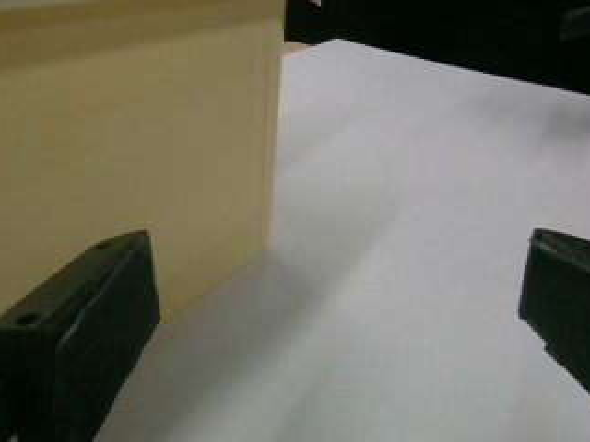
Query: Work out how far the point at 294,325 is from the camera's viewpoint. [centimeters] Number only.
Result: 20.4
Query: what is the distance from camera to the point at 377,83 minus the distance to the point at 37,207
[centimeters] Number only.
Result: 37.0
Query: What's the spatial distance between the point at 37,207 and the point at 209,236? [centimeters] Number only.
Result: 8.5
Query: How far does the point at 209,236 lie from the point of view of this shot? [centimeters] Number only.
Result: 19.8
Query: What's the distance to the point at 109,284 from the camera position? [centimeters] Number only.
Result: 7.1
Query: Distance between the point at 375,406 and the point at 377,83 please
[centimeters] Number only.
Result: 41.0
Query: In this picture, how far from the camera is the point at 375,406? [centimeters] Number only.
Result: 17.3
